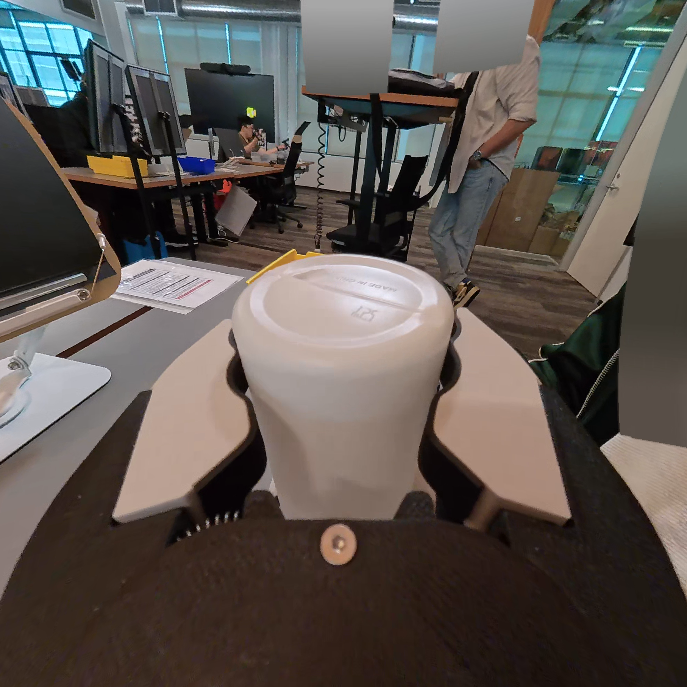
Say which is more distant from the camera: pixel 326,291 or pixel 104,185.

The more distant is pixel 104,185.

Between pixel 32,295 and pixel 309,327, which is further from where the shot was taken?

The more distant is pixel 32,295.

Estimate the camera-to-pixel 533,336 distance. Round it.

Approximately 2.2 m.

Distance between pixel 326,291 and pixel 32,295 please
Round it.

That's roughly 0.4 m.

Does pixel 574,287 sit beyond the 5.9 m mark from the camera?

nope

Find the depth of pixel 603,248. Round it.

I'd say 2.9 m.

